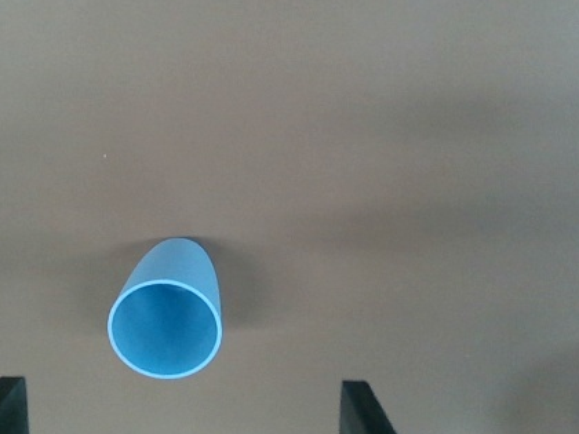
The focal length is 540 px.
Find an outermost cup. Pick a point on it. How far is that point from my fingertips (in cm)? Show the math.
Where the fingertips would meet: at (188, 393), depth: about 16.4 cm
Outermost cup: at (163, 321), depth: about 43.4 cm
Ahead = object depth - fingertip depth = 43.4 - 16.4 = 27.0 cm
Right of the fingertips: about -3.8 cm
Down from the fingertips: about 4.0 cm
Distance = sqrt(ahead^2 + right^2 + down^2) = sqrt(27.0^2 + (-3.8)^2 + 4.0^2) = 27.6 cm
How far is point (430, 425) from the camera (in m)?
0.517
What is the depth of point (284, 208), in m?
0.449
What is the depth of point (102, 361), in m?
0.500
